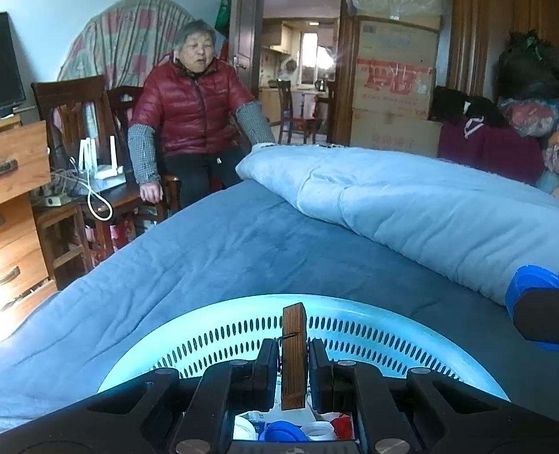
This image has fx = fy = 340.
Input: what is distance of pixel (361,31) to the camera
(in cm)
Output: ~154.9 cm
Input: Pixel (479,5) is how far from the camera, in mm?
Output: ~1445 mm
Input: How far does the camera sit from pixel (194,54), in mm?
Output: ~1311 mm
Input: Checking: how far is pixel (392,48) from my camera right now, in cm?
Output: ~151.5 cm
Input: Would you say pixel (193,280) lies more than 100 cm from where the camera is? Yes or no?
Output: no
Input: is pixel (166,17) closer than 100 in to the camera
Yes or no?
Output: yes
